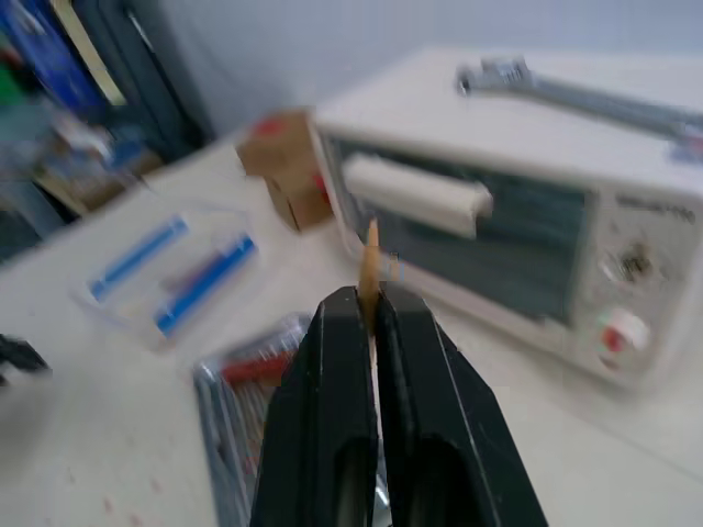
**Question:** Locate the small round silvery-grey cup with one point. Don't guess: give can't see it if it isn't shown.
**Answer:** can't see it

